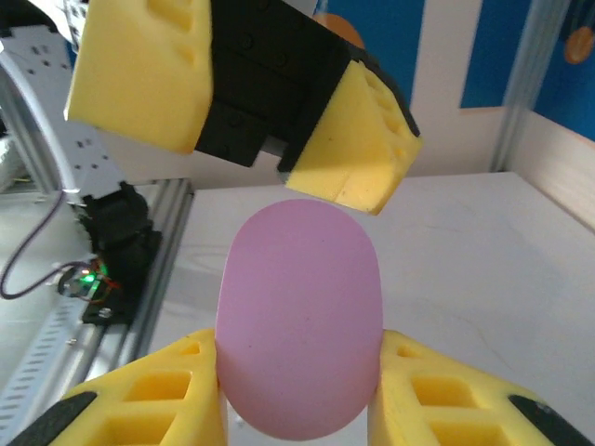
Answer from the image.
Q1. I'd like the distance from the camera to the spot at pixel (161, 207). I need it in meters.
A1. 0.715 m

Q2. Depth-wise, which is further back, the spot at pixel (346, 26) or the spot at pixel (177, 267)?
A2. the spot at pixel (346, 26)

Q3. What depth does the camera see the spot at pixel (466, 287) at? I need it in meters.
A3. 0.516 m

